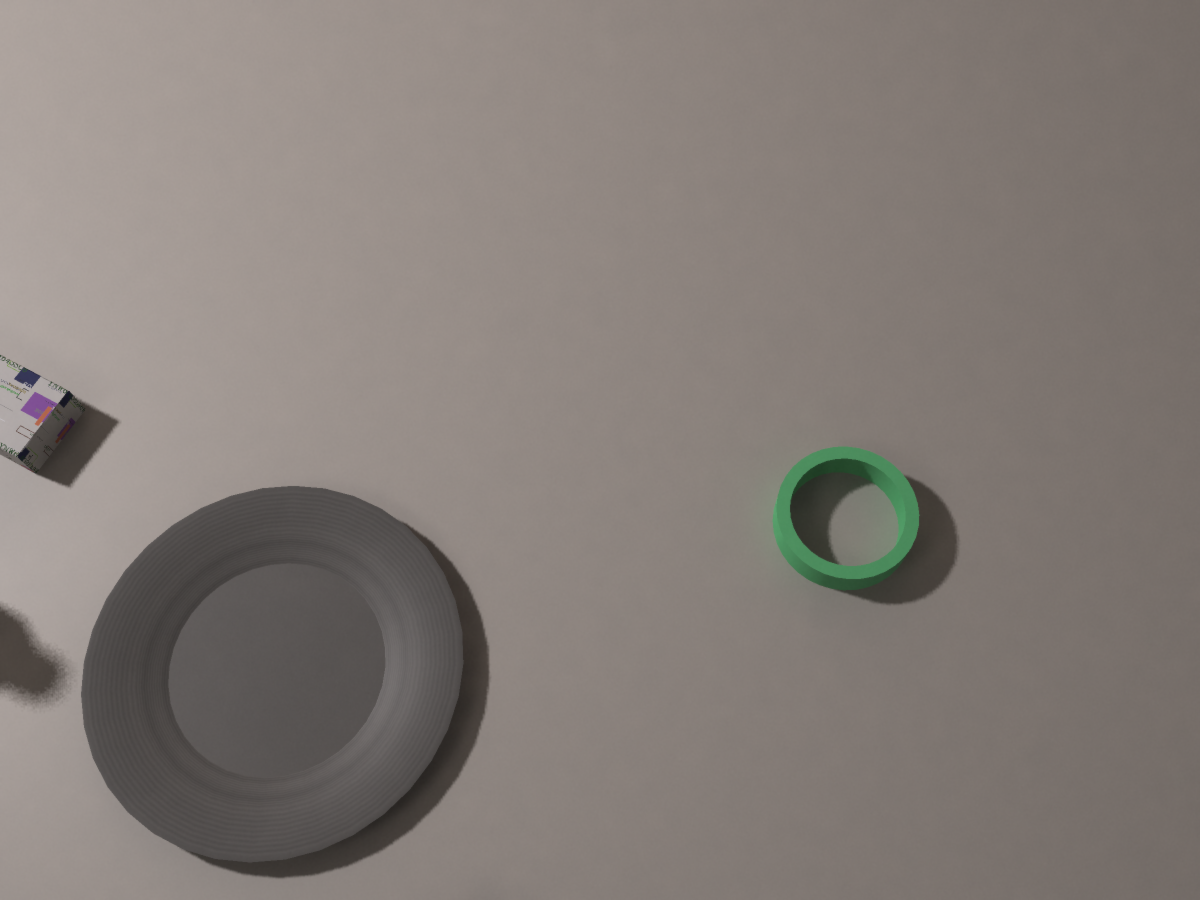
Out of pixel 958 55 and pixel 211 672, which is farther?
pixel 958 55

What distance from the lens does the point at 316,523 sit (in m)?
0.857

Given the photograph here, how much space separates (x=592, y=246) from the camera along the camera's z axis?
37.56 inches

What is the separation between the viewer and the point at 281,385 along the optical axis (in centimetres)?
91.2

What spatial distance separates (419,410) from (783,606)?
28.9cm

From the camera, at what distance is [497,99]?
1.011 metres

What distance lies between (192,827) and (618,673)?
0.279m

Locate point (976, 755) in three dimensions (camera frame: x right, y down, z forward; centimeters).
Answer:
(23.6, 19.2, 79.7)

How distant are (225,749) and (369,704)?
0.094 metres

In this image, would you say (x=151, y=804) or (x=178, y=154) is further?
(x=178, y=154)

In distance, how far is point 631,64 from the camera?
3.355 ft

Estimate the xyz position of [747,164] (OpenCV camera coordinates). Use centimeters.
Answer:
(11.4, -22.1, 98.1)

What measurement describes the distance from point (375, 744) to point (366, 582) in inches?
4.26

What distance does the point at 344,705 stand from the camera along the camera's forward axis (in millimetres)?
814

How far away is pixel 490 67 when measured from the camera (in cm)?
102.4

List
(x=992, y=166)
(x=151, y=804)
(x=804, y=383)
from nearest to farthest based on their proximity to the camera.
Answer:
(x=151, y=804)
(x=804, y=383)
(x=992, y=166)

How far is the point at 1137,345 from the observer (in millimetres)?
911
